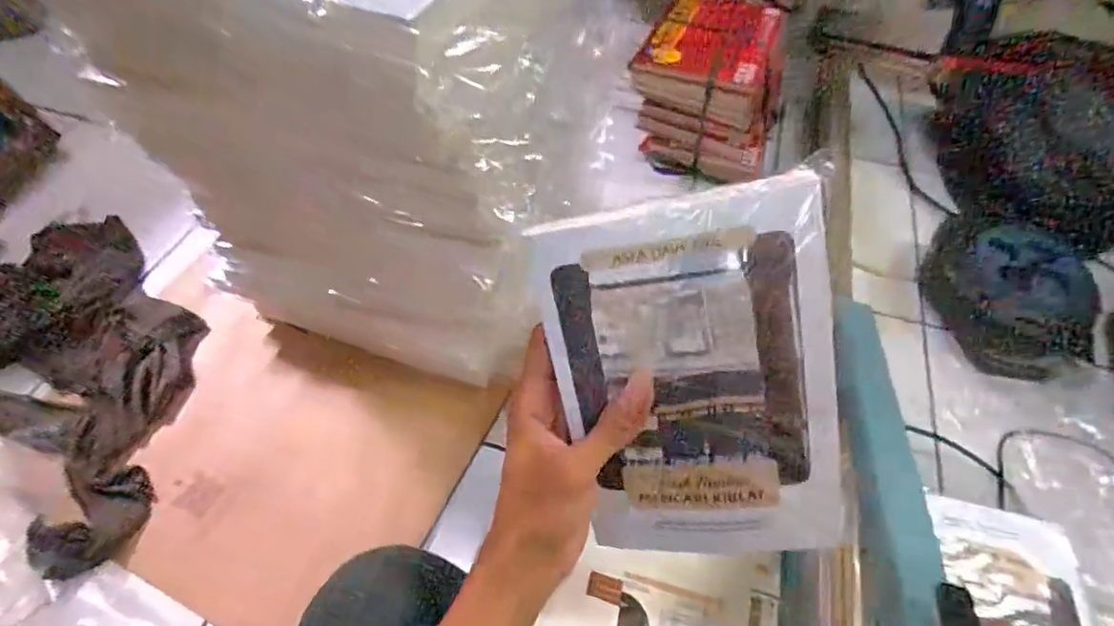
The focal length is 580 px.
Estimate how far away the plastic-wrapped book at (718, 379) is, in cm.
29.7
